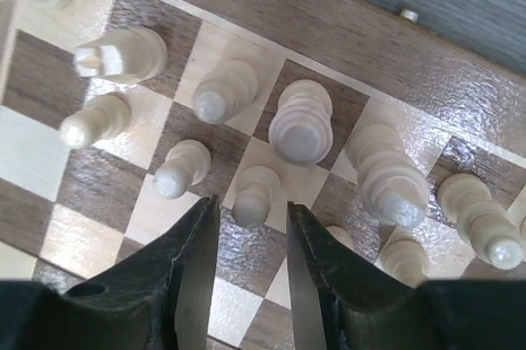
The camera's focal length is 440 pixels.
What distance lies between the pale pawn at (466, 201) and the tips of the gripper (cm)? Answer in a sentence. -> Right now, the pale pawn at (466, 201) is 6.8 centimetres from the gripper tips.
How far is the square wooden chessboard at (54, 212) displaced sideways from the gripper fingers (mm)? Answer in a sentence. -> In the left-right direction, the square wooden chessboard at (54, 212) is displaced from the claw by 79 millimetres to the left.
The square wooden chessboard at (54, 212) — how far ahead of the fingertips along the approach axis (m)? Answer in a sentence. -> The approach depth from the fingertips to the square wooden chessboard at (54, 212) is about 0.015 metres.
